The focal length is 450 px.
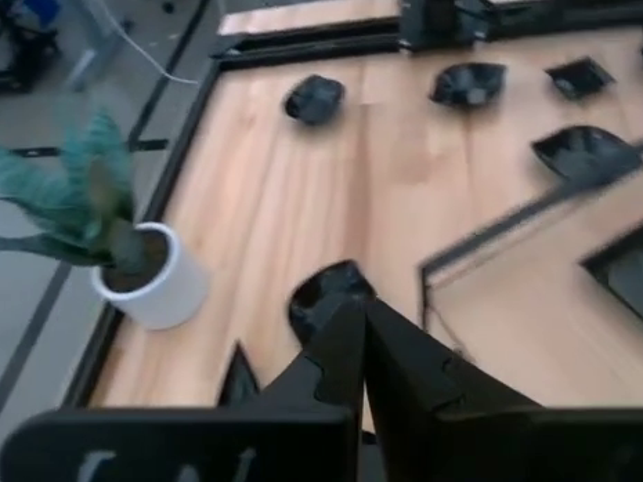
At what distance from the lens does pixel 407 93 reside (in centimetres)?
63.0

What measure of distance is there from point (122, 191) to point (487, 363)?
1.030 feet

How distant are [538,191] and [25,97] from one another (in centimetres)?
304.1

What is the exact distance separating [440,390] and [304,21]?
82.9 cm

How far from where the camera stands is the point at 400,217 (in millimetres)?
510

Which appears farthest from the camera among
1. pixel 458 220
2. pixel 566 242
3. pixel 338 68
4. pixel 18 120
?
pixel 18 120

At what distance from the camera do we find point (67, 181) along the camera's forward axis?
0.400 meters

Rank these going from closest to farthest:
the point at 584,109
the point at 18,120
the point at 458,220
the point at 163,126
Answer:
the point at 458,220
the point at 584,109
the point at 163,126
the point at 18,120

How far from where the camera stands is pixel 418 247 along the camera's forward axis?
48.2cm

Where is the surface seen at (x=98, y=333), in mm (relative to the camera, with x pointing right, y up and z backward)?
(-244, -102, -490)

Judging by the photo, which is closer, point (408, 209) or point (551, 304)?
point (551, 304)

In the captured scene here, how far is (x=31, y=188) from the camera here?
39.1cm

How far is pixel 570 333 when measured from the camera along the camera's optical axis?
0.253 meters

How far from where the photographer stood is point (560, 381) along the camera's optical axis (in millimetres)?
241

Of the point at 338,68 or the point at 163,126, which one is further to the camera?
the point at 163,126

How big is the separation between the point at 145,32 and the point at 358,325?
328.5 centimetres

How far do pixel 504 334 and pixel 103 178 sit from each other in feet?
0.991

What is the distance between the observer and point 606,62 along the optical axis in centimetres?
58.3

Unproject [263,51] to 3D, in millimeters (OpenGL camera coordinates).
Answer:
(-97, 316, -750)

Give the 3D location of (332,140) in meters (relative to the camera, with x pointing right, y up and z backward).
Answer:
(0.015, 0.136, -0.608)

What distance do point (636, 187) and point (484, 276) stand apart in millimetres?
126

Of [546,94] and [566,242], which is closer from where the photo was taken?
[566,242]

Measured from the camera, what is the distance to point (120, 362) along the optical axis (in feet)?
1.572
